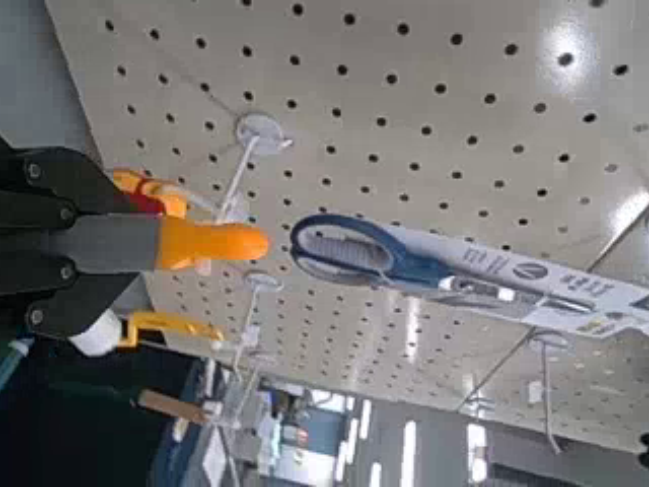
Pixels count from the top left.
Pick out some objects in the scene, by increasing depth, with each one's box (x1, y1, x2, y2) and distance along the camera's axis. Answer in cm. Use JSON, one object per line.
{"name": "blue handled scissors", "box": [290, 215, 456, 290], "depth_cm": 24.5}
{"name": "orange handled tool", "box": [110, 168, 187, 217], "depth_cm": 24.6}
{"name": "metal pegboard hook", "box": [215, 114, 292, 223], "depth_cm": 29.9}
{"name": "orange handled tool", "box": [118, 310, 223, 347], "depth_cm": 39.5}
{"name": "metal pegboard hook", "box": [529, 331, 570, 455], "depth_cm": 42.0}
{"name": "metal pegboard hook", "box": [231, 270, 284, 381], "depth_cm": 43.2}

